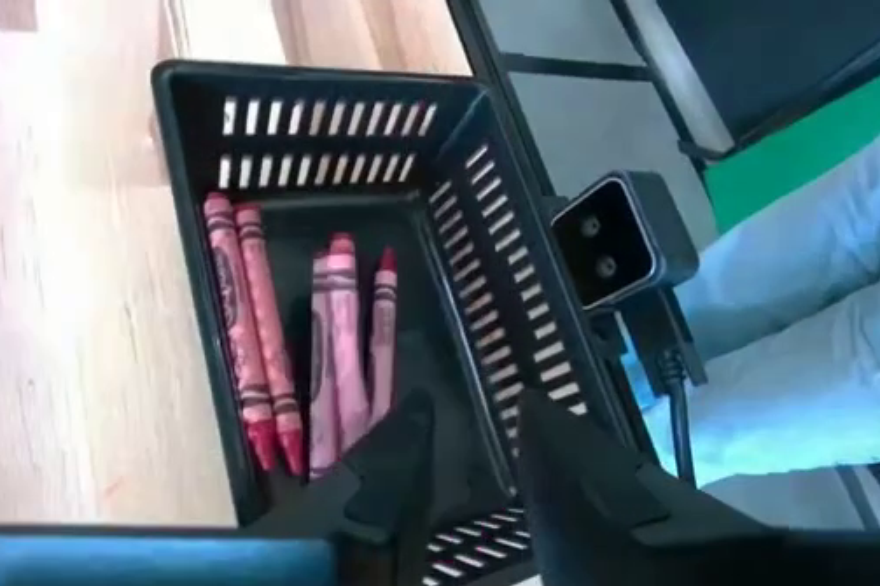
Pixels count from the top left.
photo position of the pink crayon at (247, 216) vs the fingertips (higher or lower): higher
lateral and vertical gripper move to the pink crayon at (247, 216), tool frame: 7.2 cm to the left / 2.3 cm up
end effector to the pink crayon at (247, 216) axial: 9.6 cm
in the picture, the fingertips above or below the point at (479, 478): above
